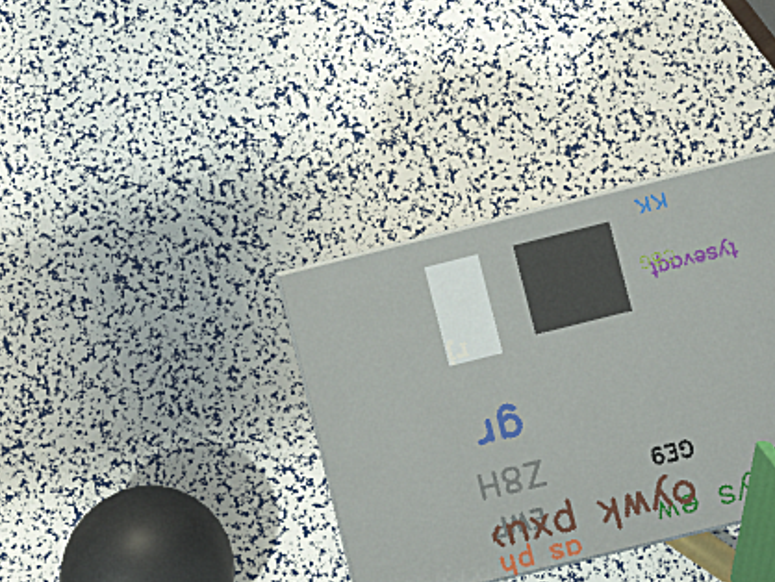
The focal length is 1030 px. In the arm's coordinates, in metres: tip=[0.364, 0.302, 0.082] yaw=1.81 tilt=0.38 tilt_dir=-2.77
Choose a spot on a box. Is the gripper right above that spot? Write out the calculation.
Box: at (622, 360)
Where the gripper would land: (323, 379)
Gap right in the image: about 0.056 m
Gap up in the image: about 0.011 m
Image right, in the arm's axes = (cos(yaw), sin(yaw)) = (cos(1.81), sin(1.81)) = (-0.237, 0.972)
Image up, in the arm's axes = (-sin(yaw), cos(yaw)) = (-0.972, -0.237)
Move = gap right * image right + gap up * image up = 0.056 * (-0.237, 0.972) + 0.011 * (-0.972, -0.237) = (-0.024, 0.052) m
Target = tip + move = (0.364, 0.302) + (-0.024, 0.052) = (0.340, 0.354) m
Distance to move = sqrt((-0.024)^2 + 0.052^2) = 0.057 m
Lined up (within 0.02 m)? 0.057 >= 0.02, so no
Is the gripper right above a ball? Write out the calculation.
Ball: at (147, 573)
Where the gripper would land: (323, 379)
Gap right in the image: about -0.037 m
Gap up in the image: about -0.043 m
Image right, in the arm's axes = (cos(yaw), sin(yaw)) = (cos(1.81), sin(1.81)) = (-0.237, 0.972)
Image up, in the arm's axes = (-sin(yaw), cos(yaw)) = (-0.972, -0.237)
Move = gap right * image right + gap up * image up = -0.037 * (-0.237, 0.972) + (-0.043) * (-0.972, -0.237) = (0.051, -0.026) m
Target = tip + move = (0.364, 0.302) + (0.051, -0.026) = (0.415, 0.276) m
Distance to move = sqrt(0.051^2 + (-0.026)^2) = 0.057 m
Lined up (within 0.02 m)? 0.057 >= 0.02, so no
